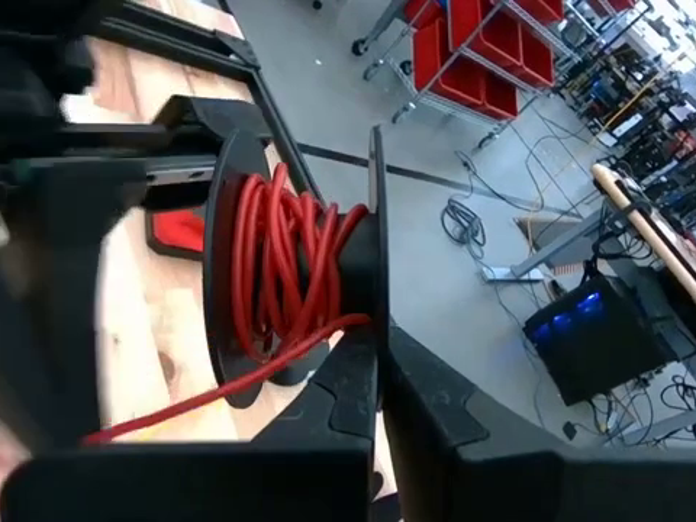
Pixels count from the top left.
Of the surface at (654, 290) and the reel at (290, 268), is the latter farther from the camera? no
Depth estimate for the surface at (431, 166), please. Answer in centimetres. approx. 307.3 centimetres
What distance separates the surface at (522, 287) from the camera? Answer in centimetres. approx. 281.6 centimetres
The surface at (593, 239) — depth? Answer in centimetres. approx. 244.8 centimetres
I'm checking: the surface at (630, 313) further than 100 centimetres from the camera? yes
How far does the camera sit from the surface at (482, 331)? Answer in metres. approx. 2.260 metres
